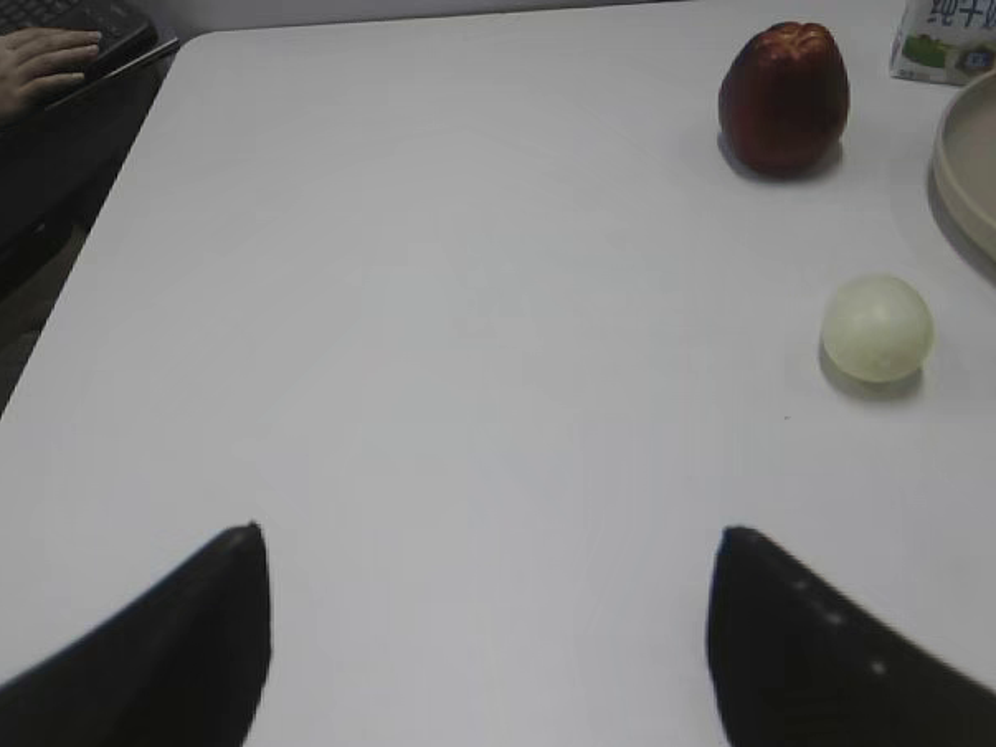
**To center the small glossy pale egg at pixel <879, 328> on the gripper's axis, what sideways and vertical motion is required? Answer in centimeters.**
19.1 cm to the right and 4.3 cm down

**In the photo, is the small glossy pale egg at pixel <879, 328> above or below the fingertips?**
above

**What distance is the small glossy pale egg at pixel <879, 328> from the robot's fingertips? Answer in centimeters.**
33.6 cm

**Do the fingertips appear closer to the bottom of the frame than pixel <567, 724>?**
no

